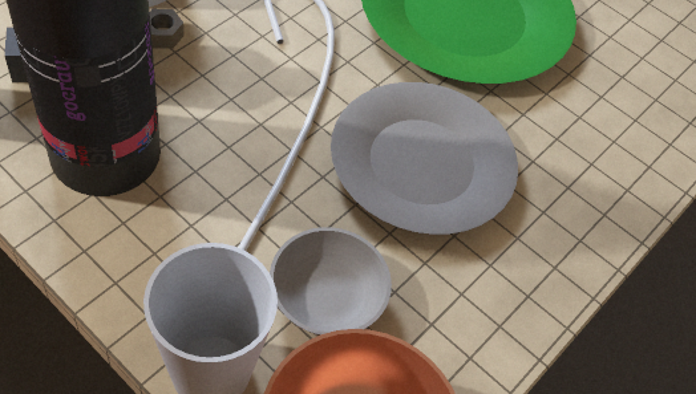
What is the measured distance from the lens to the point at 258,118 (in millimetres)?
705

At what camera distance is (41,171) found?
25.45 inches

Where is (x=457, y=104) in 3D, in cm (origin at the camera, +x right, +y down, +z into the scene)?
(9.5, -8.1, 72.8)

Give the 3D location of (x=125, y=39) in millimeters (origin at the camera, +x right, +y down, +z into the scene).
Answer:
(-141, -100, 522)

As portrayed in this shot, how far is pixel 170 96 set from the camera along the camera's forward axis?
2.317 ft

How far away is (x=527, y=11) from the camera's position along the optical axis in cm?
81.7

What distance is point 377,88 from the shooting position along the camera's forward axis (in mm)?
723

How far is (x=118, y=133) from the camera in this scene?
58.6 cm

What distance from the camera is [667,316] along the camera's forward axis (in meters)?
1.725

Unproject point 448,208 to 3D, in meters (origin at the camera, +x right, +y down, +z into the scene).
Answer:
(0.080, 0.009, 0.669)

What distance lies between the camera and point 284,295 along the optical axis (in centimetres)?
60.4

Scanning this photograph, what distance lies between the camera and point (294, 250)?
61.9 centimetres

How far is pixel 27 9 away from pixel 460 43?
1.375 feet
